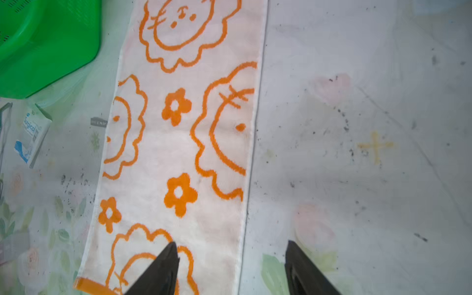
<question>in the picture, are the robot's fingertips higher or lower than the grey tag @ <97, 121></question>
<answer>Lower.</answer>
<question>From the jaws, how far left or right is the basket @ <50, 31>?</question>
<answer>Left: 272 mm.</answer>
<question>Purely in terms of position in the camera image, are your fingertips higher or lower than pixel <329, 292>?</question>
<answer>Higher.</answer>
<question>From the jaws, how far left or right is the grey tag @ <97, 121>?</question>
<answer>Left: 238 mm.</answer>
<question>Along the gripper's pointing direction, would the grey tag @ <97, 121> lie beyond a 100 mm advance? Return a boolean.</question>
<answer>True</answer>
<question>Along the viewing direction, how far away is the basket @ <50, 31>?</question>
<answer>251 mm.</answer>
